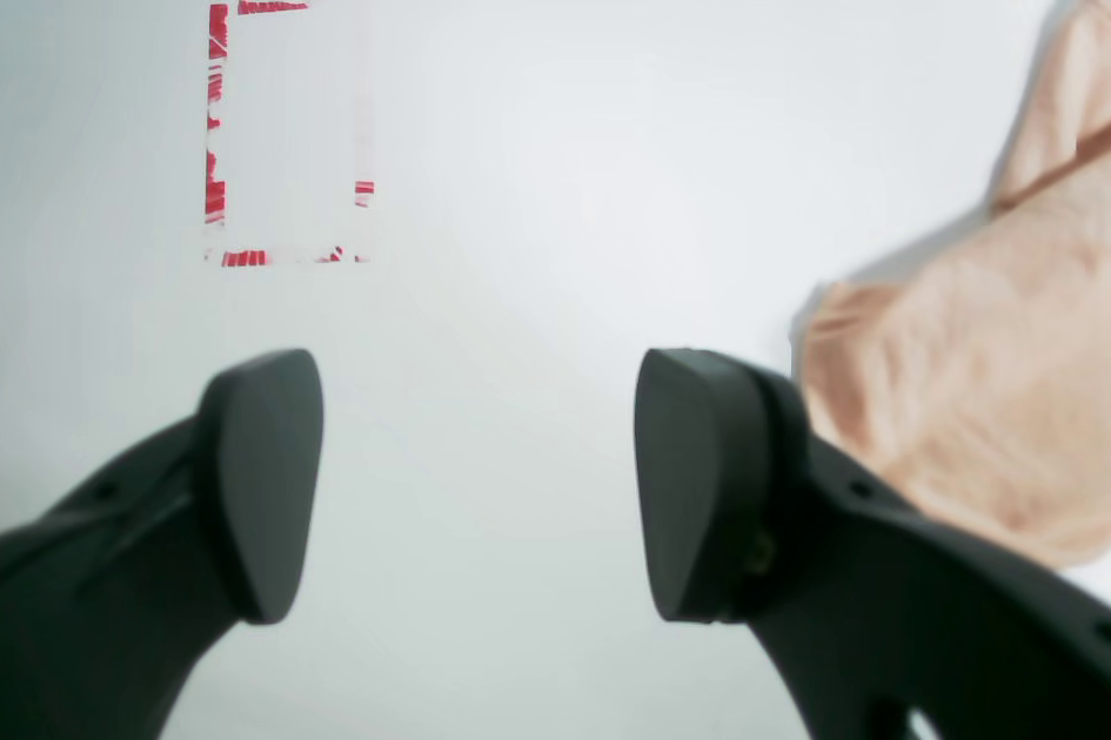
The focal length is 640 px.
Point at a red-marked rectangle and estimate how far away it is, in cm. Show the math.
Position in the image: (282, 128)
Endpoints: (206, 134), (374, 134)
Apparent size = 374 - 206 = 168 px
Physical size: about 8.7 cm
Distance from the camera = focal length * physical size / apparent size = 640 * 8.7 / 168 = 33.1 cm
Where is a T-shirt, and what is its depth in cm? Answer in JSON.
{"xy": [1046, 354], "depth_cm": 27.9}
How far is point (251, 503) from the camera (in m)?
0.086
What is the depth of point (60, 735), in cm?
6.4
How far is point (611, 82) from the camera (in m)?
0.324
